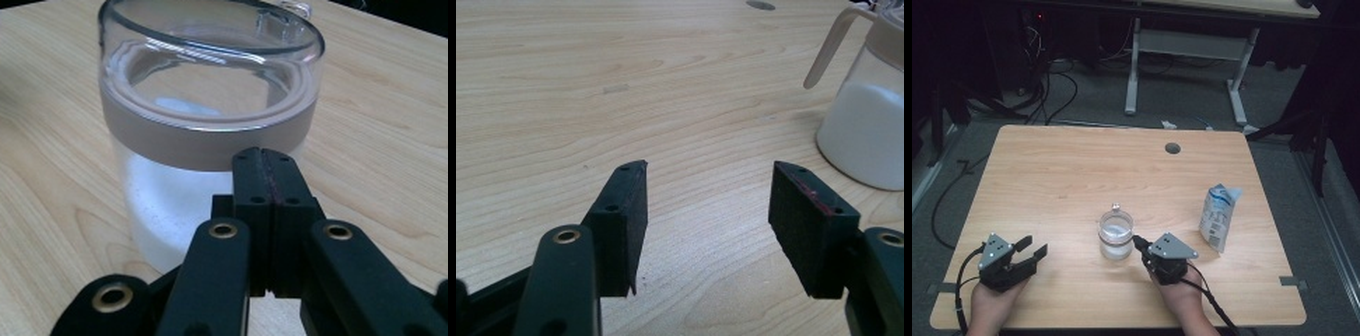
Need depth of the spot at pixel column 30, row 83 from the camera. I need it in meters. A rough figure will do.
0.28 m
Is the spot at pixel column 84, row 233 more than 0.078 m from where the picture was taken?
yes
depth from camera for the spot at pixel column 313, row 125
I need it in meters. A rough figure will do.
0.26 m
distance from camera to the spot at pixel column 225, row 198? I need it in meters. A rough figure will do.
0.09 m
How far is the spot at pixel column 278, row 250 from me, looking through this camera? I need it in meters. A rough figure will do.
0.08 m
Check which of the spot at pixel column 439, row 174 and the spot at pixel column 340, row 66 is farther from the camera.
the spot at pixel column 340, row 66
